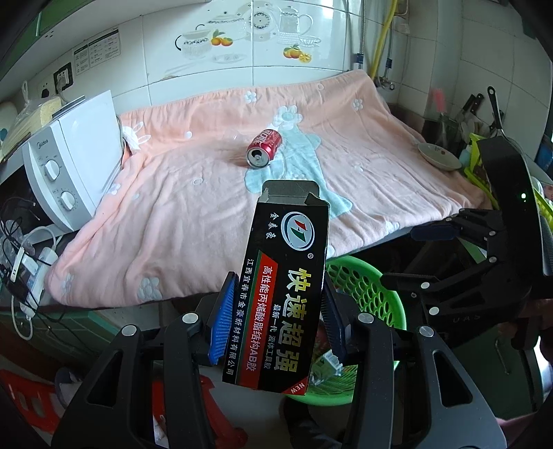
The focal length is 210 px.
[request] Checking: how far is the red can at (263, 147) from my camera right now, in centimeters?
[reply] Estimated at 43.8 centimeters.
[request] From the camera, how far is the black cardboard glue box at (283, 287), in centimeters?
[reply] I'd estimate 10.2 centimeters.
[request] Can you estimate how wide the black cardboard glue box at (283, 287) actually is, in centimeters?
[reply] Approximately 4.1 centimeters.
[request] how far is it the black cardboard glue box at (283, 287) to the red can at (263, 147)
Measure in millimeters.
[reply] It's about 389 millimeters.
